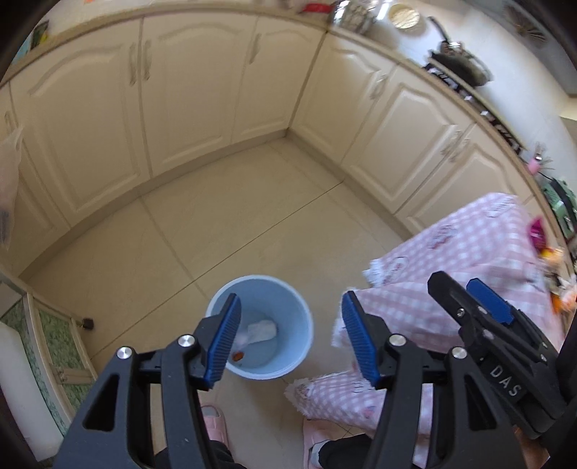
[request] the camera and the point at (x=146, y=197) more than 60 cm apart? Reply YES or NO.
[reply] YES.
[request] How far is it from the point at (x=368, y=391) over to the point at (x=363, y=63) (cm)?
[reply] 120.9
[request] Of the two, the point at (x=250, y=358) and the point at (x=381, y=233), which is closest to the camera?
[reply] point at (x=250, y=358)
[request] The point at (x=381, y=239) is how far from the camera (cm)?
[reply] 111.6
